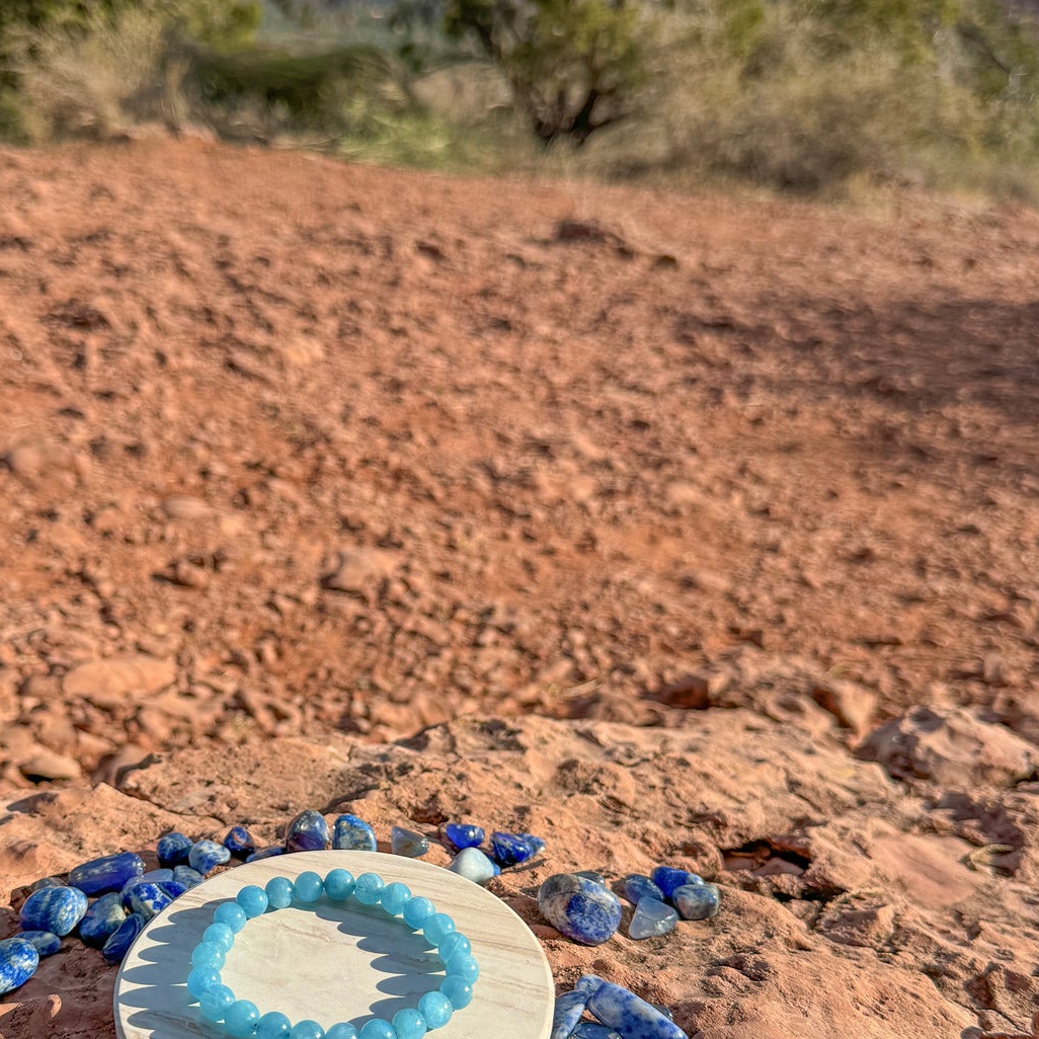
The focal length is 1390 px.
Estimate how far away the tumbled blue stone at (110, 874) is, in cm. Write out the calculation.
Endpoints: (66, 883), (144, 866)
Real size ≈ 2.1 cm
Apparent size = √((144 - 66)² + (883 - 866)²) = 80 px
Depth = focal length × real size / apparent size = 1390 × 2.1 / 80 = 36.5 cm
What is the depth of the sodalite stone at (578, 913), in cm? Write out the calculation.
Endpoints: (538, 907), (621, 907)
Real size ≈ 2.1 cm
Apparent size = 621 - 538 = 83 px
Depth = focal length × real size / apparent size = 1390 × 2.1 / 83 = 35.2 cm
